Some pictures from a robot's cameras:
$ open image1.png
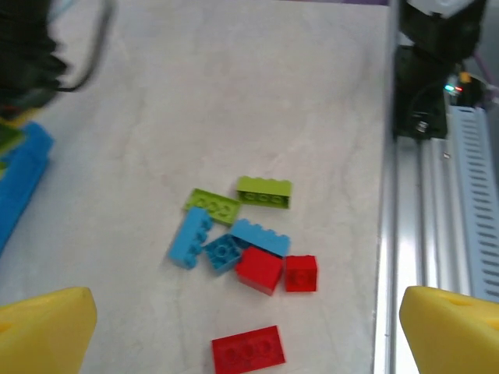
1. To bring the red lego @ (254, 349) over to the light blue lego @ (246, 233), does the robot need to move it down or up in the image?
up
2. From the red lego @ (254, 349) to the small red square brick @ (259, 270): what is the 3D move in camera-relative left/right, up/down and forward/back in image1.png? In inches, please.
right: 0.2, then up: 2.5, then forward: 1.2
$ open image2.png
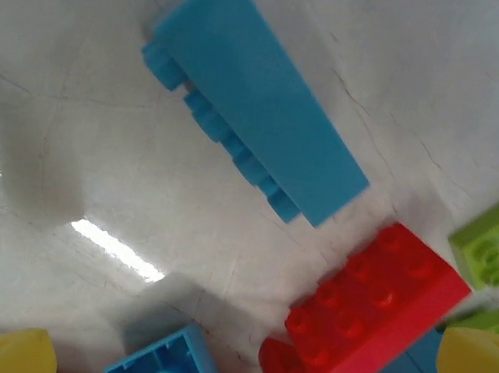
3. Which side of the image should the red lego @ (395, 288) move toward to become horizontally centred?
left
